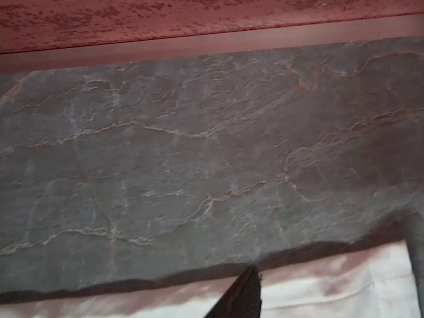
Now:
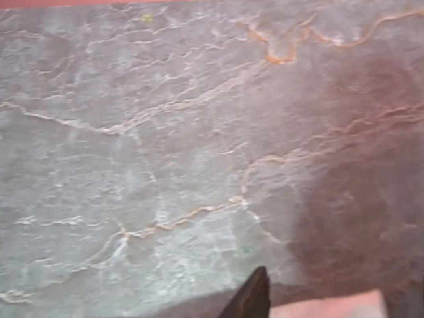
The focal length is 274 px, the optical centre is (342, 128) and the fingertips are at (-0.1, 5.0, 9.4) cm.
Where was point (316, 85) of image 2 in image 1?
[330, 102]
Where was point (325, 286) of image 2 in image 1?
[339, 227]
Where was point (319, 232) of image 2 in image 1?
[335, 193]
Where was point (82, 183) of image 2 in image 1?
[183, 169]
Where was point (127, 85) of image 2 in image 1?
[209, 106]
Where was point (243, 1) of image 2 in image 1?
[282, 50]
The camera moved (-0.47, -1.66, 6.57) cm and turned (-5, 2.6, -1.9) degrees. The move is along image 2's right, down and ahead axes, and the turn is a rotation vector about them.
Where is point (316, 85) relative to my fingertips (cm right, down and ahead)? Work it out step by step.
Same point in image 1: (330, 102)
Lens distortion: small
With the camera's turn undone = (330, 102) rotated by (5, -2.6, 1.9) degrees = (319, 77)
Shift in y = 77 − 85 = -8 px, too small to triangulate
Depth ≈ 12.5 cm
Right of the camera ≈ -1.2 cm
Down from the camera ≈ -1.8 cm
Offset = (right, down, depth) − fingertips = (-1.2, -1.8, 12.5) − (-0.1, 5.0, 9.4) = (-1.1, -6.8, 3.1) cm
Between the fingers? no
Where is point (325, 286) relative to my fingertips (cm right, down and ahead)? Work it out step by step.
Same point in image 1: (339, 227)
Lens distortion: small
With the camera's turn undone = (339, 227) rotated by (5, -2.6, 1.9) degrees = (324, 201)
Shift in y = 201 − 286 = -85 px
Pixels from centre = 201 − 128 = 73 px
Depth = (focal length × move down − pixels from centre × move ahead) ÷ shift = (274 × (-1.66) − 73 × 6.57) ÷ (-85) = (-454.84 − 479.61) ÷ (-85) = -934.45 ÷ (-85) = 11.0 cm
Right of the camera ≈ -0.7 cm
Down from the camera ≈ 6.0 cm
Offset = (right, down, depth) − fingertips = (-0.7, 6.0, 11.0) − (-0.1, 5.0, 9.4) = (-0.6, 1.0, 1.6) cm
Between the fingers? maybe
